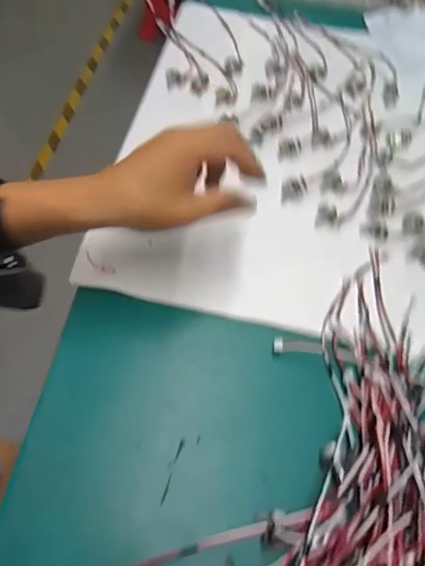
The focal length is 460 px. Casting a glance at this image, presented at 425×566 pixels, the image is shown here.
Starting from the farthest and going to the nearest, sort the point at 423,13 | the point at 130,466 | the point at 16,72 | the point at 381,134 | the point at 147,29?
the point at 16,72
the point at 147,29
the point at 423,13
the point at 381,134
the point at 130,466

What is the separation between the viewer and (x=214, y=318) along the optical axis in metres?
0.384

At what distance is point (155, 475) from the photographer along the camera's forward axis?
0.319 m

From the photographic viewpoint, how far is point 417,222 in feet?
1.476

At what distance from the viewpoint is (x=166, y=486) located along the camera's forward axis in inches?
12.42

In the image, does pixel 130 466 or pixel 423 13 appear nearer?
pixel 130 466

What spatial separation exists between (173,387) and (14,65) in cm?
188.5

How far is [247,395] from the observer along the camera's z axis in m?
0.359

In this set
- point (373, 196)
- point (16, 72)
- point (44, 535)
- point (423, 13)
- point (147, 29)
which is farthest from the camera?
point (16, 72)

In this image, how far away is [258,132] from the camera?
49.4 centimetres

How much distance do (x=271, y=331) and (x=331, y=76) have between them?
369 mm

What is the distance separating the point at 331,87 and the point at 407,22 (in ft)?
0.642

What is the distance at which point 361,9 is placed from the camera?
65.1 cm

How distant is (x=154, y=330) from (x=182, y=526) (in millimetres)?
137

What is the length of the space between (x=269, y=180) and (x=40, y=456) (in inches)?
12.87

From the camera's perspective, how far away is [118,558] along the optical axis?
11.32 inches

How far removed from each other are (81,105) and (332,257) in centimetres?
149.7

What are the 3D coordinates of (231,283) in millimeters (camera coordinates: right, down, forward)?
(16, -1, 402)

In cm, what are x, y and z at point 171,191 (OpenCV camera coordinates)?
(-2.8, -6.3, 30.9)

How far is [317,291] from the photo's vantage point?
0.408 meters

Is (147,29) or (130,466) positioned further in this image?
(147,29)

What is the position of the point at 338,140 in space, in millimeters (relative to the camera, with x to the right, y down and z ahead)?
(137, -158, 507)

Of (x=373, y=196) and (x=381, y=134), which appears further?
(x=381, y=134)
